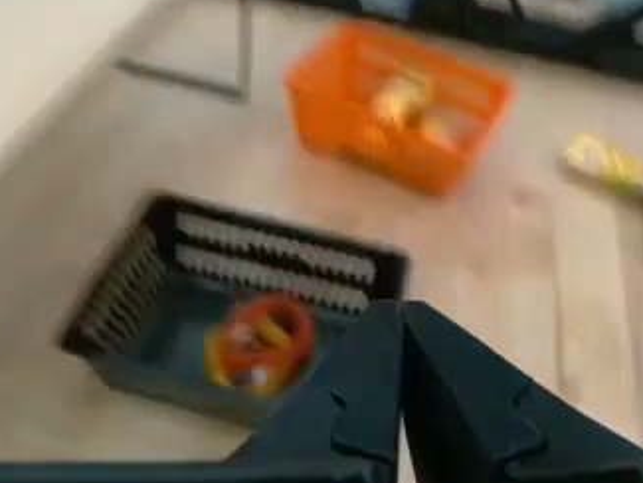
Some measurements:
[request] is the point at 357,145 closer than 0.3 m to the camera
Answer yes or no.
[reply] No.
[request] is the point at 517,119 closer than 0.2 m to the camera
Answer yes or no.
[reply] No.
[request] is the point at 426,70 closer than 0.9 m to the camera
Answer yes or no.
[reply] Yes.
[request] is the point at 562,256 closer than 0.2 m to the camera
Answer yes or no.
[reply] No.
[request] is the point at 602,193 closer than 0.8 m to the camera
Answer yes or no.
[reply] Yes.
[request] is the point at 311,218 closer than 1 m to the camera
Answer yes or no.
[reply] Yes.
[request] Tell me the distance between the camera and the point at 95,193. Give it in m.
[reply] 0.451 m.
